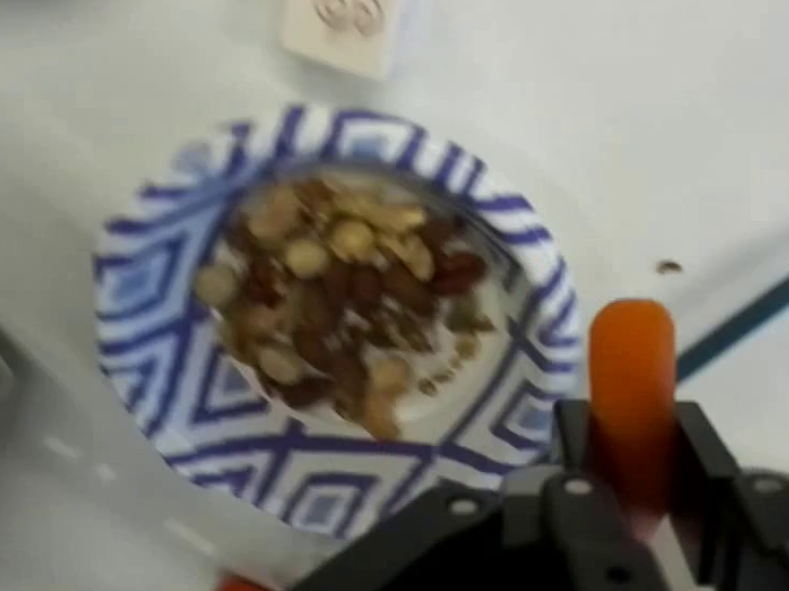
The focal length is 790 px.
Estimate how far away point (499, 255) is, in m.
0.245
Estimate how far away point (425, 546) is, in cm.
10.9
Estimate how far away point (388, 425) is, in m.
0.295
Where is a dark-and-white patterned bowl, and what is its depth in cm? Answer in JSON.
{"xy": [288, 458], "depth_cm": 28.7}
